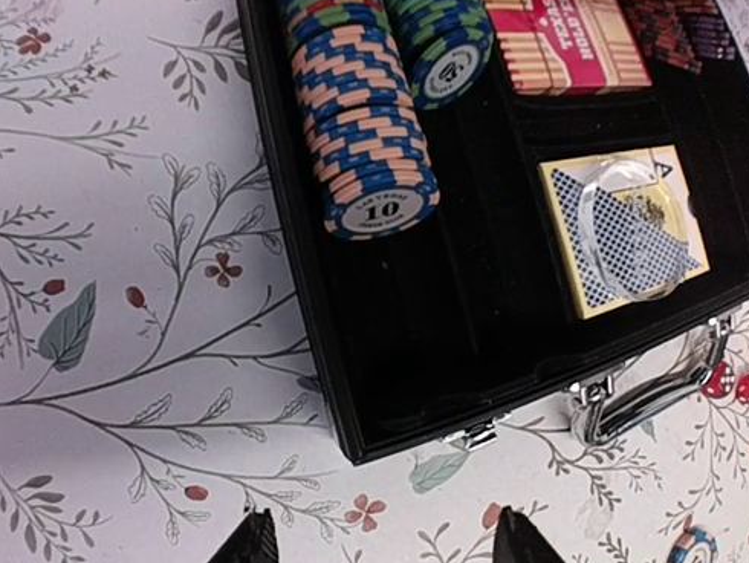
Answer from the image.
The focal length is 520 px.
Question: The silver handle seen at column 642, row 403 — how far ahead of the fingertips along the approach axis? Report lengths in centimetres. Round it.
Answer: 11 centimeters

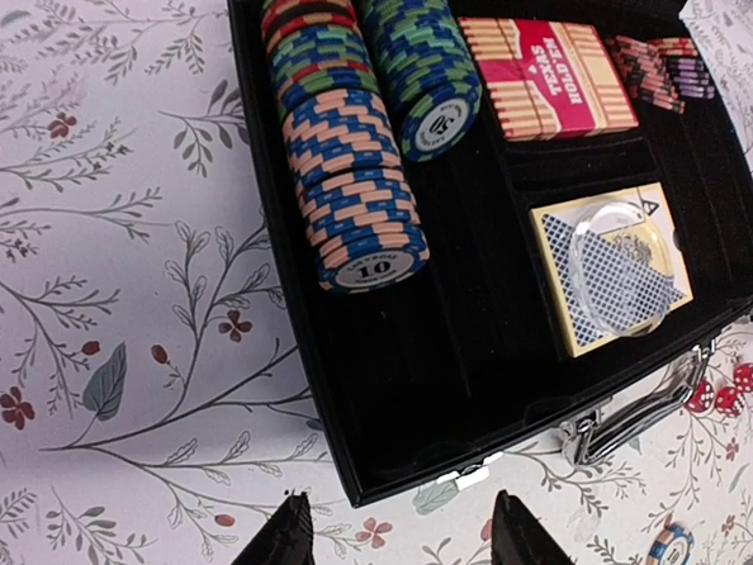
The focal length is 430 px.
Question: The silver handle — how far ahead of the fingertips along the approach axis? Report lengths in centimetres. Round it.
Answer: 9 centimeters

